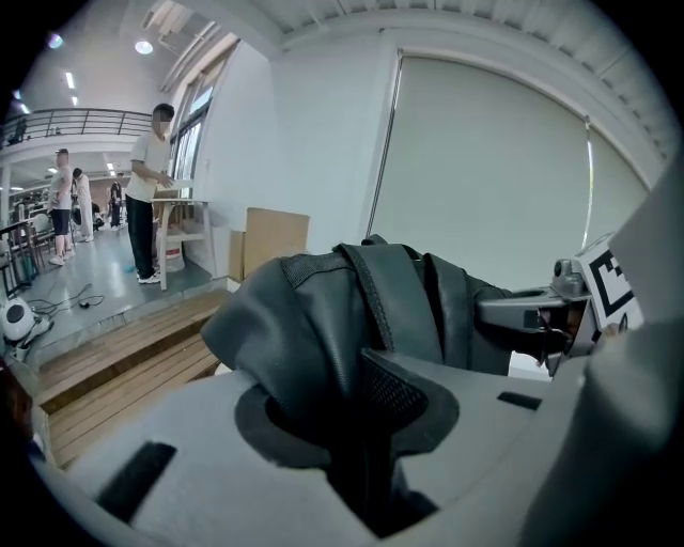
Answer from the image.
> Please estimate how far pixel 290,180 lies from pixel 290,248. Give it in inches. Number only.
20.0
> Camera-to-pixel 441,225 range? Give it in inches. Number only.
37.1
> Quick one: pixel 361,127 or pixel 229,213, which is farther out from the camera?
pixel 229,213
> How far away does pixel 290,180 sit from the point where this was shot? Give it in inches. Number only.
41.4
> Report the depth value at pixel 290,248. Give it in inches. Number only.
42.9
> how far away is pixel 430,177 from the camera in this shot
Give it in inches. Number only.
35.0
